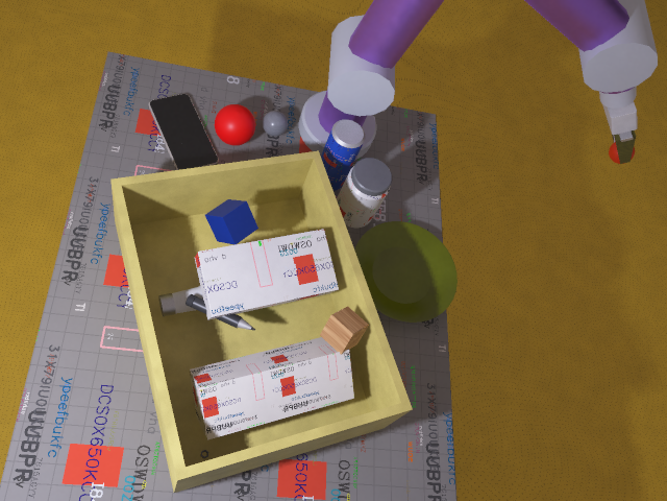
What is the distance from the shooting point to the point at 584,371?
180.5 centimetres

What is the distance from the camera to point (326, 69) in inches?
81.17

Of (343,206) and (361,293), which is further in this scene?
(343,206)

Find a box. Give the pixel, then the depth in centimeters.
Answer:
[270,386], 83.8 centimeters

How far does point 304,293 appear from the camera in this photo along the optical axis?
2.953 feet

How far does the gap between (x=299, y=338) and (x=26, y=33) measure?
4.627 feet

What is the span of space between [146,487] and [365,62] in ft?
2.136

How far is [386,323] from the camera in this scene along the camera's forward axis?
101.4 cm

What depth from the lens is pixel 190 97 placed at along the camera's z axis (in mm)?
1102

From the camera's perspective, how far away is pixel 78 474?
816 mm

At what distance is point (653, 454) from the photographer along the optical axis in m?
1.744

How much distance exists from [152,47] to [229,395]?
55.84 inches

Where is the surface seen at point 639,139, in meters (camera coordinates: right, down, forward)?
(1.067, -0.387, 2.275)

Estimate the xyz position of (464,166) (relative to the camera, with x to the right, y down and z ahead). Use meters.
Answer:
(0.406, -0.260, 2.025)

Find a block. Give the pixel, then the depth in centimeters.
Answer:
[344, 330], 85.4 centimeters

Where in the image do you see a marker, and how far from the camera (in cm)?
(227, 318), 88.0 cm

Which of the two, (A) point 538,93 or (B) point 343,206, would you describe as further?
(A) point 538,93

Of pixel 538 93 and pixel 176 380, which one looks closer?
pixel 176 380

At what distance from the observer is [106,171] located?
101.0 centimetres

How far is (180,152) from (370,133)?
0.323 m
